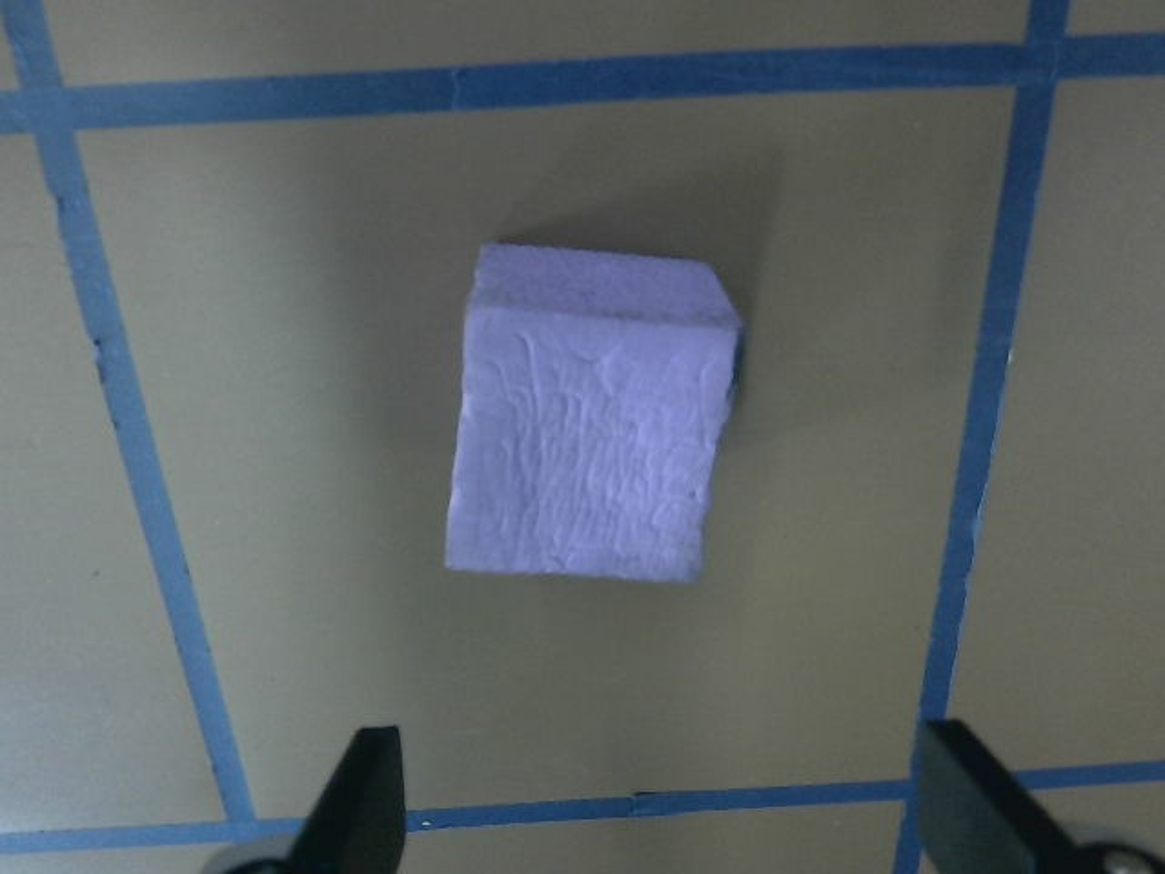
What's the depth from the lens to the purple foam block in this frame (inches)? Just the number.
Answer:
6.8
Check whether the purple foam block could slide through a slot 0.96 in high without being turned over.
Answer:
Nope
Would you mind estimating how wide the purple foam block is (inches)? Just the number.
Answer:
2.1
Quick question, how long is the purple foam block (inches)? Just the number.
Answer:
3.2
